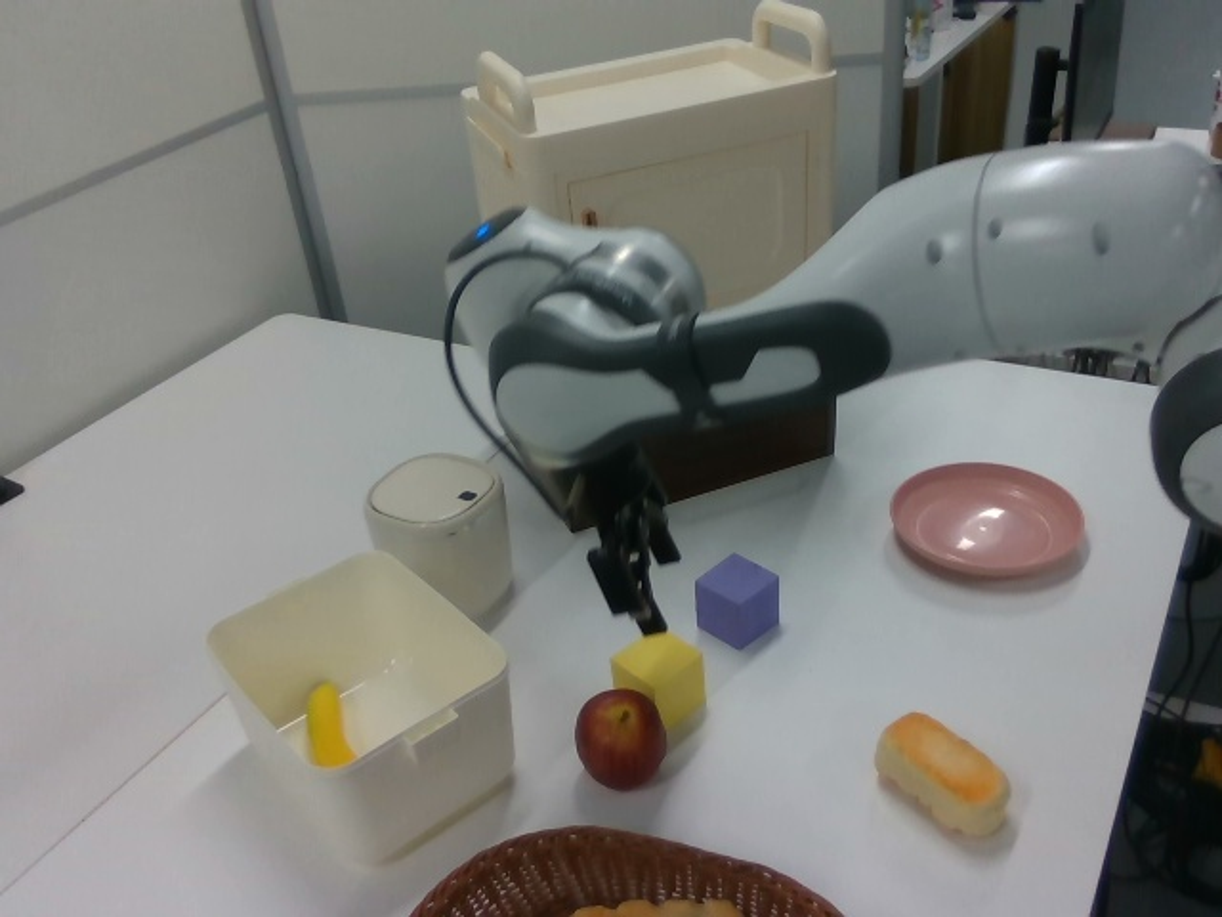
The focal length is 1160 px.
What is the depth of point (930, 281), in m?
0.617
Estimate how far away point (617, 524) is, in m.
0.899
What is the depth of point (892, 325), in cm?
62.9
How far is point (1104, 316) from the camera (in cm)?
58.9
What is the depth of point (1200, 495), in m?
0.561
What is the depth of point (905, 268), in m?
0.620
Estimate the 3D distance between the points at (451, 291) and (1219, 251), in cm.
47.8
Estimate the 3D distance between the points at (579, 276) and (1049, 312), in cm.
29.1
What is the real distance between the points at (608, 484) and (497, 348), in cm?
19.5
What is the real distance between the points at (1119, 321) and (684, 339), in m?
0.227
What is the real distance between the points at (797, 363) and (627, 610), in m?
0.319
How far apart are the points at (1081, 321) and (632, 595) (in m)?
0.408
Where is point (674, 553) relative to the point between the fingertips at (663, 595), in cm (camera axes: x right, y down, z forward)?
1.1, -3.3, 2.9
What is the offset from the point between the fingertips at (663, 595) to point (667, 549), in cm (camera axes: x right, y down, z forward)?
0.5, -3.6, 2.8
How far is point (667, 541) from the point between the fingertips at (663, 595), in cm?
4.9
